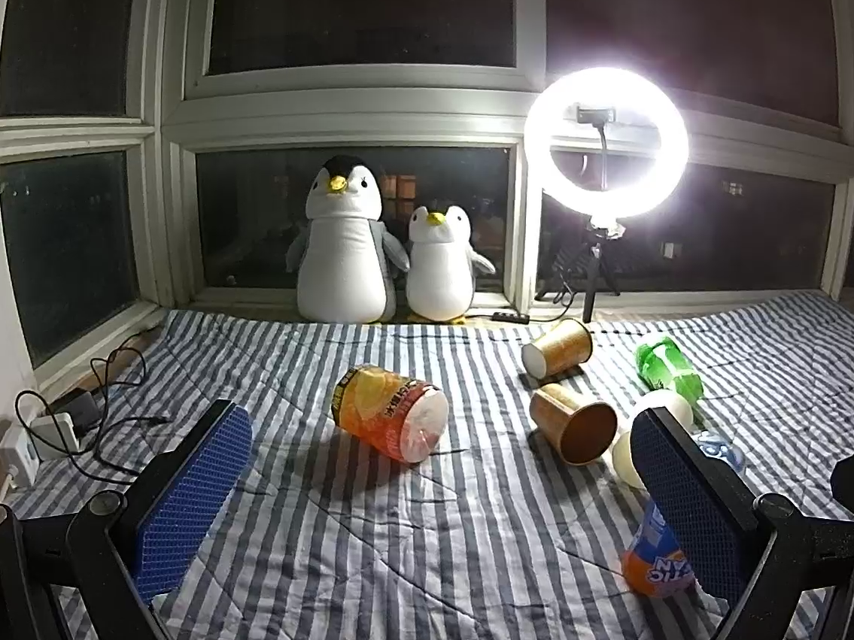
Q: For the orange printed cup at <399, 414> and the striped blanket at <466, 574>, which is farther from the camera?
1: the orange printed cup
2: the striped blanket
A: 1
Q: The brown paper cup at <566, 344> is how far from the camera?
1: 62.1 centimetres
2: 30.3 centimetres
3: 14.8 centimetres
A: 1
